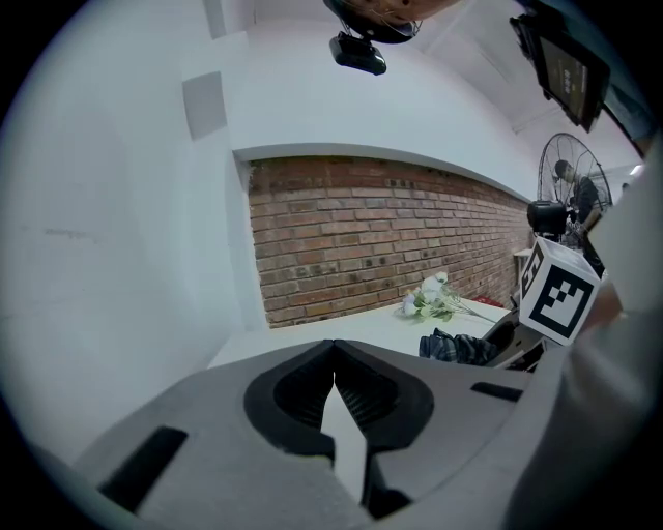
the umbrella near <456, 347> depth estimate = 158 millimeters.
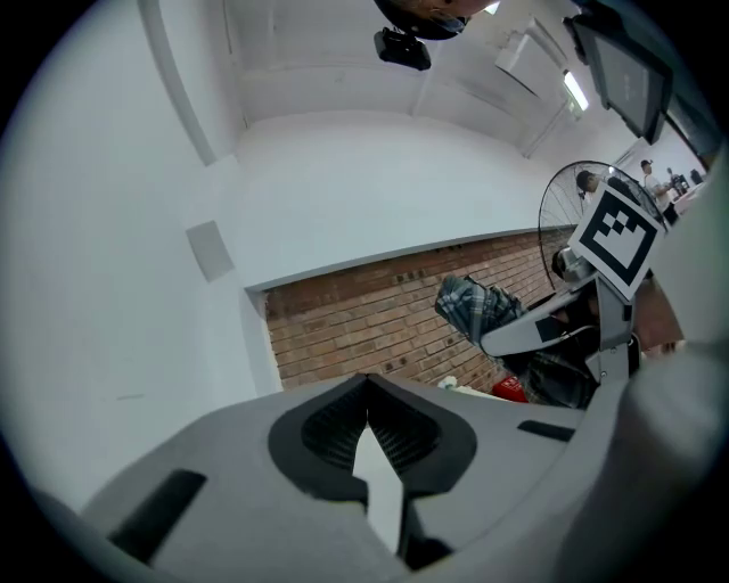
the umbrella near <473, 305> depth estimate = 168 millimeters.
